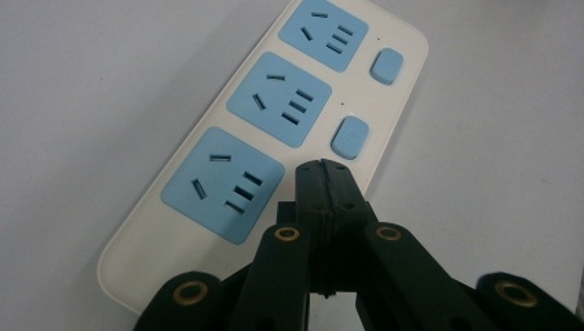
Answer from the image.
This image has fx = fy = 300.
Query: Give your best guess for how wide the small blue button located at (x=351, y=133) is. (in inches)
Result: 0.5 in.
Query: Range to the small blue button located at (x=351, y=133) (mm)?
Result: 126 mm.
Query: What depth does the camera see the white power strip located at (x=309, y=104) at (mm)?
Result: 128 mm.
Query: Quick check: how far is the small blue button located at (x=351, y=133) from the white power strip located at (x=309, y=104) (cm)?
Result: 2.2 cm.
